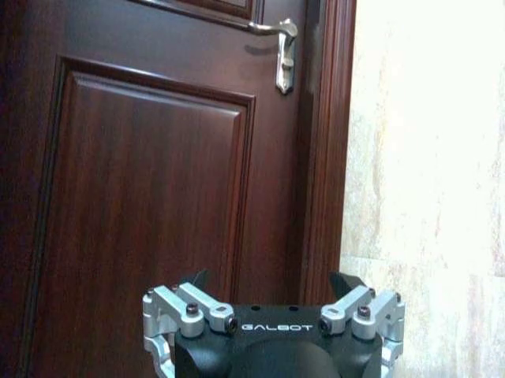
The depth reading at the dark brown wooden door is 22.6 in.
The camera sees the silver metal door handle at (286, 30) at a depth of 23.6 in.
